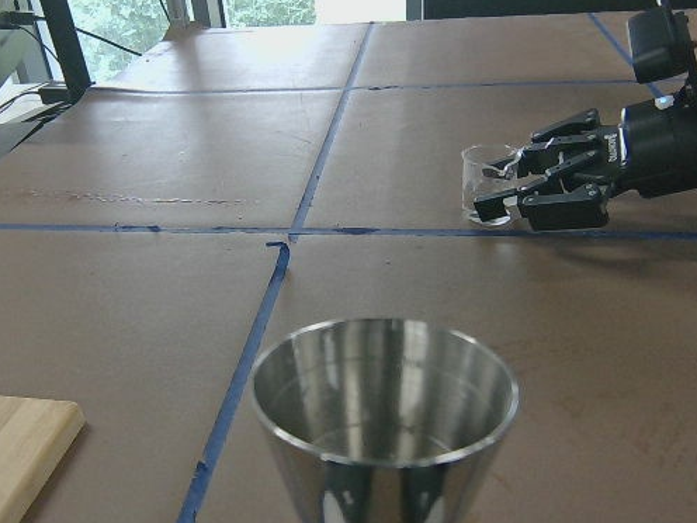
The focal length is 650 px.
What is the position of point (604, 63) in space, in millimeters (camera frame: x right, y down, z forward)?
(367, -283, 942)

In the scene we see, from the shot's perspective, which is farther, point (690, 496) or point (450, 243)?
point (450, 243)

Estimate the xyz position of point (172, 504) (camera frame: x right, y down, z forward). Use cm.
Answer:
(-9.5, 13.0, 35.1)

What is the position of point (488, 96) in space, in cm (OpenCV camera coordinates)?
(18.3, -21.7, 86.1)

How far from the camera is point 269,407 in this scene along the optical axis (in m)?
0.204

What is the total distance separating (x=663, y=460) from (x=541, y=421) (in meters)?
0.065

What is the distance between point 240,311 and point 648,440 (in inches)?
11.17

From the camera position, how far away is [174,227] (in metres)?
0.611

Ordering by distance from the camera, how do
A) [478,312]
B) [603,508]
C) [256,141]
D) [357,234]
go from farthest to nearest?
1. [256,141]
2. [357,234]
3. [478,312]
4. [603,508]

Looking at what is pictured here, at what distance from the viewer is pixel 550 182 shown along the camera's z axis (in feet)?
1.699

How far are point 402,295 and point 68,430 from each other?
248mm

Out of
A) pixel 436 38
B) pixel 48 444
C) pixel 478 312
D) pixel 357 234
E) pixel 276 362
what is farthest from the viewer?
pixel 436 38

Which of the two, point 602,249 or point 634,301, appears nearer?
point 634,301

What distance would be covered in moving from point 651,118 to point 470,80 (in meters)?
0.473

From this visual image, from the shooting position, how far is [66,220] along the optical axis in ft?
2.080

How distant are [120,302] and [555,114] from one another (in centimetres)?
55.5

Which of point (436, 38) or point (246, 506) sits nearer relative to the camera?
point (246, 506)

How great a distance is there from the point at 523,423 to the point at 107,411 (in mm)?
256

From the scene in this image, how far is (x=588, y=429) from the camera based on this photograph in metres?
0.380

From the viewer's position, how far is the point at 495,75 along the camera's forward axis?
0.932 metres

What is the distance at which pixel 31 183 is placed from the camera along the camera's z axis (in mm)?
713

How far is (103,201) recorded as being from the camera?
0.666m

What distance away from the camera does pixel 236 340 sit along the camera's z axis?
1.521 feet
